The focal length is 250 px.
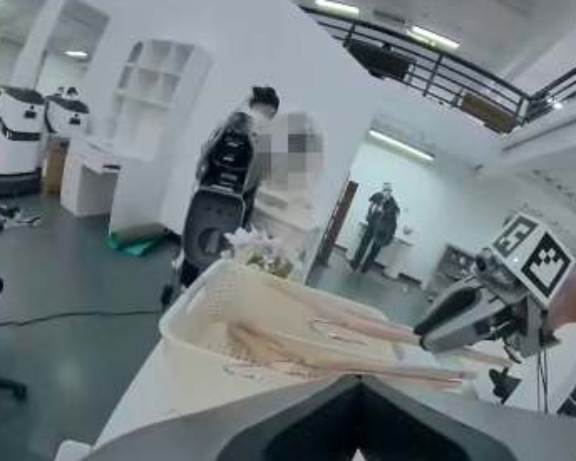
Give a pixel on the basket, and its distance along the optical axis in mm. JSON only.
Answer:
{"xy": [206, 310], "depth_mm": 468}

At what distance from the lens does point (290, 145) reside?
7.088 ft

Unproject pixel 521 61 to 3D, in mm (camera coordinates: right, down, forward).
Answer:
(4291, -3555, 3161)

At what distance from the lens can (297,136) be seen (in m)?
2.137

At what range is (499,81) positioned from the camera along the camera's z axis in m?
2.616

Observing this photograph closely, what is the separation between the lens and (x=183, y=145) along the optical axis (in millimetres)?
2545

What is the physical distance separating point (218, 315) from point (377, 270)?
424.6 centimetres

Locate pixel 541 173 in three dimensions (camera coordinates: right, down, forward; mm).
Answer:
(3582, -944, 2494)

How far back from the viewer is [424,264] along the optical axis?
4110 millimetres

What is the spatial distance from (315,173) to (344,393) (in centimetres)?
212.3

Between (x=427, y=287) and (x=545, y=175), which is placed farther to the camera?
(x=427, y=287)

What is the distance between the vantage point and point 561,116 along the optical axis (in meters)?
1.427

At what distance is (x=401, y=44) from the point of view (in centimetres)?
335.4

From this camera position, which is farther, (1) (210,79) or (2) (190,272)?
(1) (210,79)

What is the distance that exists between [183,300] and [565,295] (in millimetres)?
493

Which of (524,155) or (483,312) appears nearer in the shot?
(483,312)

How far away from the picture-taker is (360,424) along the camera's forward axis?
87 mm

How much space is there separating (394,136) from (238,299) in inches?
171.78
